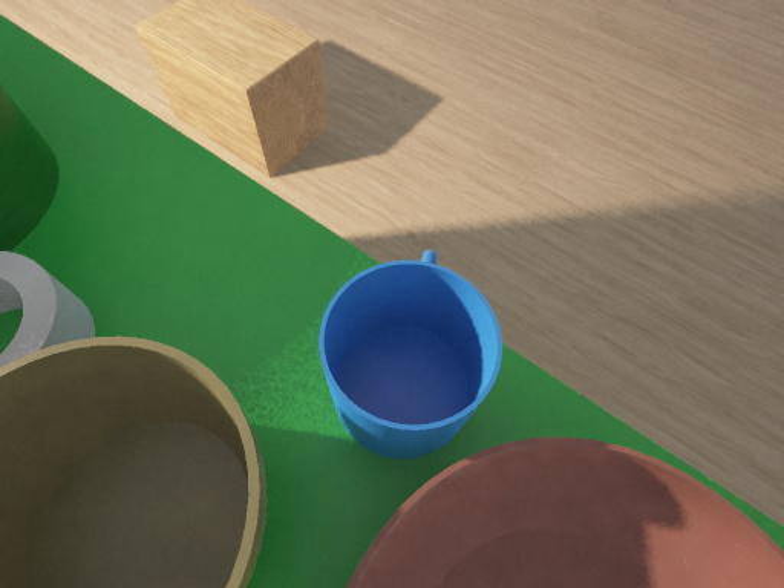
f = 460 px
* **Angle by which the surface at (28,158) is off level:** 90 deg
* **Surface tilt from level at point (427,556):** 37 deg
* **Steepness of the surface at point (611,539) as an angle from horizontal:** 32 deg
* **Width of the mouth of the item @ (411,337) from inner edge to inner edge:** 4 in
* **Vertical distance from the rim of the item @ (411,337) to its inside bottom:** 3 in
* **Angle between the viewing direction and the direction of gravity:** 29 deg
